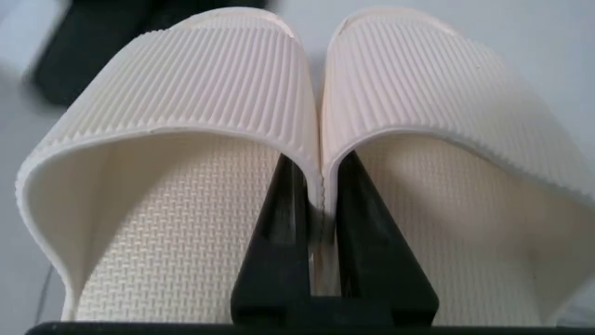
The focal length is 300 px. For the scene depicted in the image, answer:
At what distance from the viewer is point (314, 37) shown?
12.16 inches

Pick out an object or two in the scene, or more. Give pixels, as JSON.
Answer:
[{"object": "white slippers", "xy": [205, 140]}]
